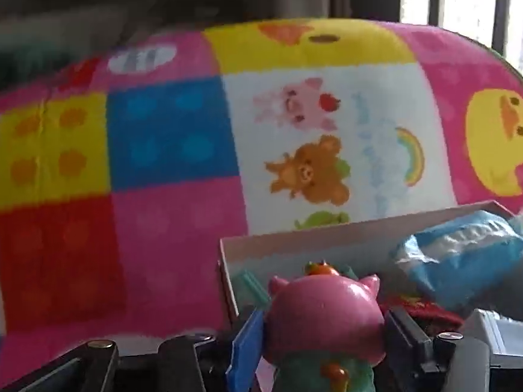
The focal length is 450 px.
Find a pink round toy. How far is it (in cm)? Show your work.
Position in the image: (331, 314)
Opposite edges: (324, 274), (324, 351)
Apparent size = 351 - 274 = 77 px
Actual size: about 2.4 cm
Distance = focal length * actual size / apparent size = 450 * 2.4 / 77 = 14.0 cm
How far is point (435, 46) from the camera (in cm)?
45.9
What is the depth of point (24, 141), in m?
0.29
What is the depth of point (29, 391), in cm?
6.8
